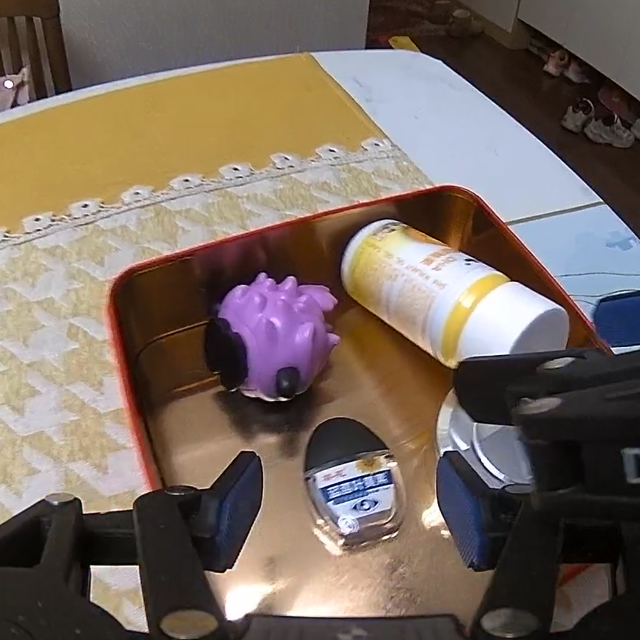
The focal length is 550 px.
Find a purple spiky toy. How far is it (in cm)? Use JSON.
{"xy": [275, 332], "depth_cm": 21.7}
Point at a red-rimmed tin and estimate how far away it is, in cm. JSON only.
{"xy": [122, 314], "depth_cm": 21.7}
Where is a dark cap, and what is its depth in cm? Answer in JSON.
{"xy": [345, 443], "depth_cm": 21.9}
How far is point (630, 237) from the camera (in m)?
0.358
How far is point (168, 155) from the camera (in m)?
0.364
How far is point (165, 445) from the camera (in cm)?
23.5
